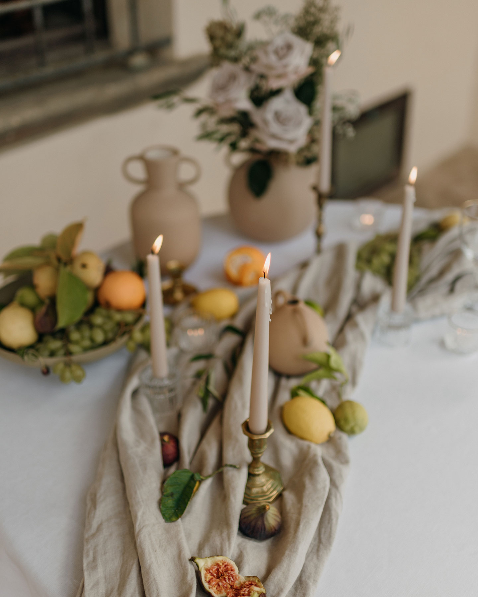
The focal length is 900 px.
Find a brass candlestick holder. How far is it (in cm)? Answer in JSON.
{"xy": [260, 471], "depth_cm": 119.3}
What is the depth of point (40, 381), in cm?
145.7
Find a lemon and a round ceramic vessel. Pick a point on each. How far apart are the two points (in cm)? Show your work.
Lemon: pixel (308, 419), depth ~ 130.0 cm
Round ceramic vessel: pixel (275, 202), depth ~ 177.4 cm
Offset in the image plane ~ 36.5 cm
Depth offset = 177.4 - 130.0 = 47.4 cm
Straight-line distance = sqrt(offset in the image plane**2 + depth offset**2) = sqrt(36.5**2 + 47.4**2) = 59.8 cm
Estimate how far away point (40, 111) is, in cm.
234.4
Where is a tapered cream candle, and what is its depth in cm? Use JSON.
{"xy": [260, 357], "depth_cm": 107.8}
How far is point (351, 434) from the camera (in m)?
1.323
